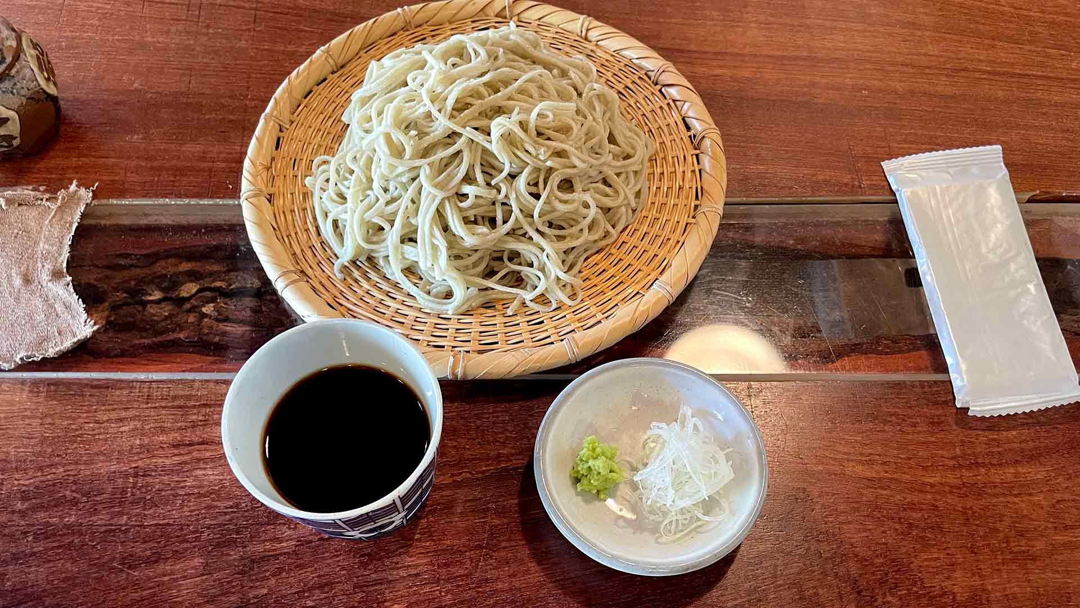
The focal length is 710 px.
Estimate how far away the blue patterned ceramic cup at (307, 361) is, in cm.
28.4
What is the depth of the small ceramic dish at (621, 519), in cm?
32.6
